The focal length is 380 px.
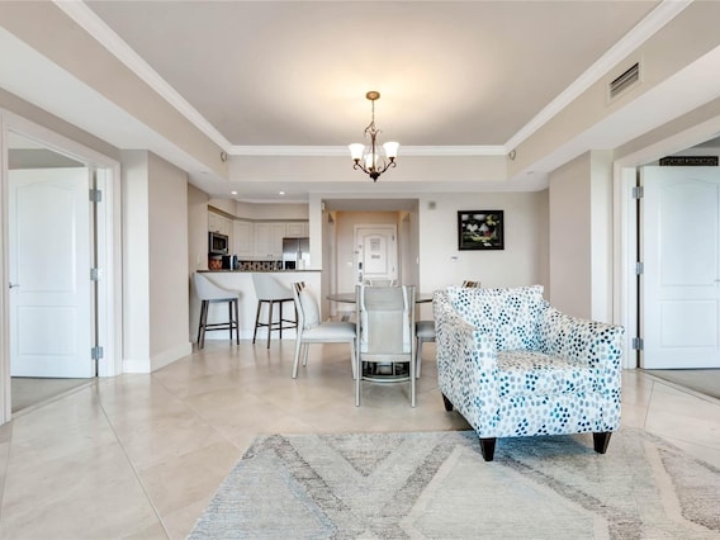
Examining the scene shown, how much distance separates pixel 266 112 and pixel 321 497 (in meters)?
3.30

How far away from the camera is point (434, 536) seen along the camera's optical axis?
1340 mm

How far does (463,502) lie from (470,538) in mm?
200

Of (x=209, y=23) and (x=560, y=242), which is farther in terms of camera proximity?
(x=560, y=242)

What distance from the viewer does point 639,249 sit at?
3.50m

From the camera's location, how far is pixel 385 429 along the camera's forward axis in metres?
2.26

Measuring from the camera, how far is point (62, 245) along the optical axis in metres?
3.42

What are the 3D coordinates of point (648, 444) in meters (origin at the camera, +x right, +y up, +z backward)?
(1.54, -0.93, -1.98)

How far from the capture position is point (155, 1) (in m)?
2.17

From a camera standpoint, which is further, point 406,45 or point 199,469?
point 406,45

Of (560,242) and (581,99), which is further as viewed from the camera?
(560,242)

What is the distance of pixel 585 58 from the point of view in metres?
2.74

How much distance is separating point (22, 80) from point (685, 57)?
3.90 m

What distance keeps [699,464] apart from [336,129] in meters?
3.84

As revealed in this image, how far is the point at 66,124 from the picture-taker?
2985 millimetres

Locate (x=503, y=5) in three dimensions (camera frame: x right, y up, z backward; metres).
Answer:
(0.83, 1.51, -2.16)

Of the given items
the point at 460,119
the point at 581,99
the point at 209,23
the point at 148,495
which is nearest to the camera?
the point at 148,495

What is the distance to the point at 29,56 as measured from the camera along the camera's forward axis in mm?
2067

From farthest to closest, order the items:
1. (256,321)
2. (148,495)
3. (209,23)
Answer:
(256,321)
(209,23)
(148,495)

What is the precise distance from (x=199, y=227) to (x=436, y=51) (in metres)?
4.23

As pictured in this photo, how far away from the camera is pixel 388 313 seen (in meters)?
2.68

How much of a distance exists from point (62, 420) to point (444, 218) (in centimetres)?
484

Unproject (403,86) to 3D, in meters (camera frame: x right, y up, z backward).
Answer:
(0.36, 1.51, -3.13)
